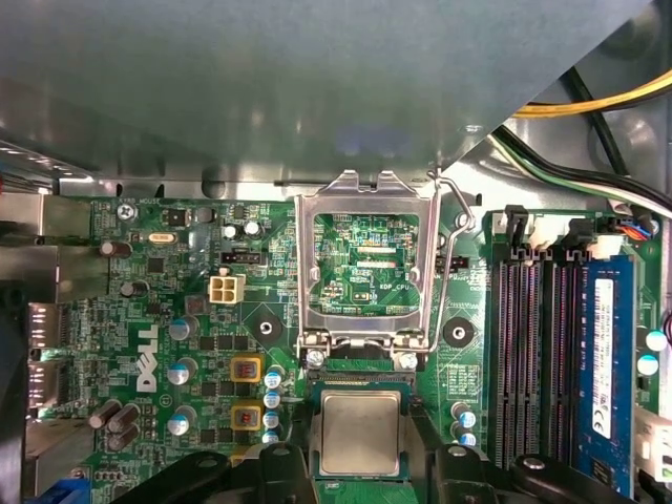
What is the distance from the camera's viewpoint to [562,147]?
0.173 meters

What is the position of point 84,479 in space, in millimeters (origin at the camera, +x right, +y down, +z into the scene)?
(-98, 87, 160)

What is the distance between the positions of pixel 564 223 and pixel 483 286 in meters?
0.037

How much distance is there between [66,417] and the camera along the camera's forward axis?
0.162 m

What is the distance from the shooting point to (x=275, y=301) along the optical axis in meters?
0.163

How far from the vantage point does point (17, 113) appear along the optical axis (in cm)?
9.4

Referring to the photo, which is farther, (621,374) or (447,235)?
(447,235)

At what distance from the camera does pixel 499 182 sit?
17.1cm

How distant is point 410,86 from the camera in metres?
0.074

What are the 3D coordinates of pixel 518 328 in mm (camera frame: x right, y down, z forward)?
(70, 27, 159)

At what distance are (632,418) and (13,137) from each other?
0.202 meters

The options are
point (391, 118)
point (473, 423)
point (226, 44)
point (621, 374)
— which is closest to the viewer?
point (226, 44)

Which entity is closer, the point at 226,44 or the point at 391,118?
the point at 226,44

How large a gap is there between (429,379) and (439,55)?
130 millimetres

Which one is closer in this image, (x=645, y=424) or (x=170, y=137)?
(x=170, y=137)

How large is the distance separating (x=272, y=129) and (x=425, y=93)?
4.0 cm

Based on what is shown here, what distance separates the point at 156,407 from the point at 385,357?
92mm

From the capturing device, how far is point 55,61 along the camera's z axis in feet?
0.223

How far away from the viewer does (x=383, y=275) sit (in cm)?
16.4

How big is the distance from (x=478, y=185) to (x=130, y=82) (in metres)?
0.136

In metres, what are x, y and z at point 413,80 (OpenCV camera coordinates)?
(0.013, -0.031, 0.071)

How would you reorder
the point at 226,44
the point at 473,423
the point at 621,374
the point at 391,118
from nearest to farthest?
the point at 226,44 < the point at 391,118 < the point at 621,374 < the point at 473,423

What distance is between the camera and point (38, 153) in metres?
0.130
